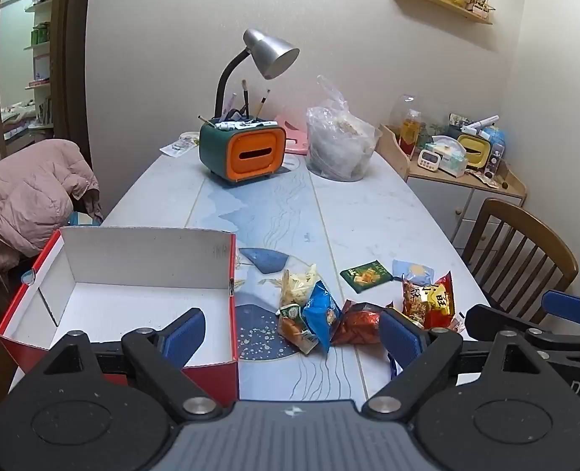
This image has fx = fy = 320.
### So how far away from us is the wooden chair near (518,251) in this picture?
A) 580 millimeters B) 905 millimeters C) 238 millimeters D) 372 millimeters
B)

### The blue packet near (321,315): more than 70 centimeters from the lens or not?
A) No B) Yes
A)

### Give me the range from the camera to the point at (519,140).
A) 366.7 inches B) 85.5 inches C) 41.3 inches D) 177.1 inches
C)

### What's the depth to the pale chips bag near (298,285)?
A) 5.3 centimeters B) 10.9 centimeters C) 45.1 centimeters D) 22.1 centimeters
C)

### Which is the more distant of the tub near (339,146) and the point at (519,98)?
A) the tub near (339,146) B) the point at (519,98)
B)

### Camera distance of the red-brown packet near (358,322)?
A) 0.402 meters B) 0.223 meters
A)

